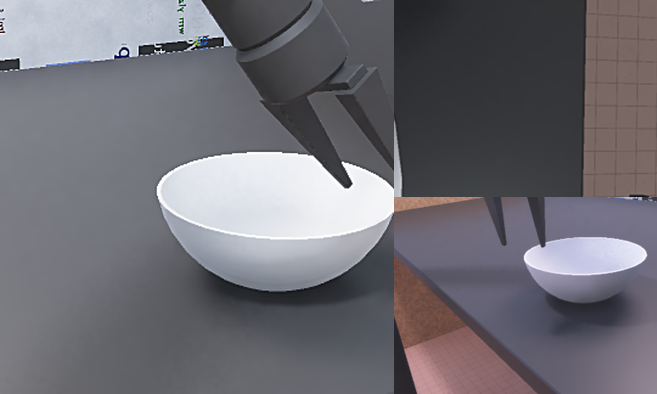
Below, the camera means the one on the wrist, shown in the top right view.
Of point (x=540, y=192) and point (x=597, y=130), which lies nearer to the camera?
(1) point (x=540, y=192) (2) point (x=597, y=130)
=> (1) point (x=540, y=192)
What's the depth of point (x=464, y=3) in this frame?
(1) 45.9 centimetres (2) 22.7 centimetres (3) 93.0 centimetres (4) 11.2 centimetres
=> (2) 22.7 centimetres
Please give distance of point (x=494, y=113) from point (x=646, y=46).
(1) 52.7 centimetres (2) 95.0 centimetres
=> (2) 95.0 centimetres
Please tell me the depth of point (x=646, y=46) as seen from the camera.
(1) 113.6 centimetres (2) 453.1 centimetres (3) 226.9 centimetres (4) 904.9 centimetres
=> (1) 113.6 centimetres
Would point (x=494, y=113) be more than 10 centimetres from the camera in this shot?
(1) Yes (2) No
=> (1) Yes
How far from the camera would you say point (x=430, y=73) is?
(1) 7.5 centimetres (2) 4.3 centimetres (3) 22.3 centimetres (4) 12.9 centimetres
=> (3) 22.3 centimetres
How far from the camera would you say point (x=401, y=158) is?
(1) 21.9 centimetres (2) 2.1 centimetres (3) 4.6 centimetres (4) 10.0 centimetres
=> (1) 21.9 centimetres
